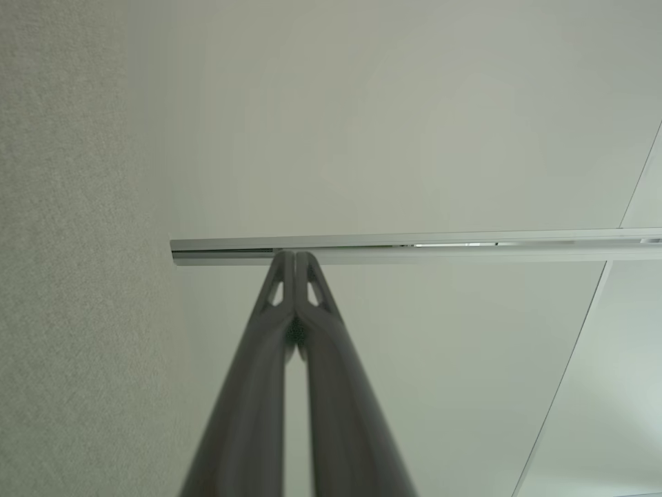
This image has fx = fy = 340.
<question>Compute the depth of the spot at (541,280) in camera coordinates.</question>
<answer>73.8 cm.</answer>
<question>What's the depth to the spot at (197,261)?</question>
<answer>73.7 cm.</answer>
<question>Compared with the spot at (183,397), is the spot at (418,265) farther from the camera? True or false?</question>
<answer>True.</answer>
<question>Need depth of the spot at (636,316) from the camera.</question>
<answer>77.7 cm.</answer>
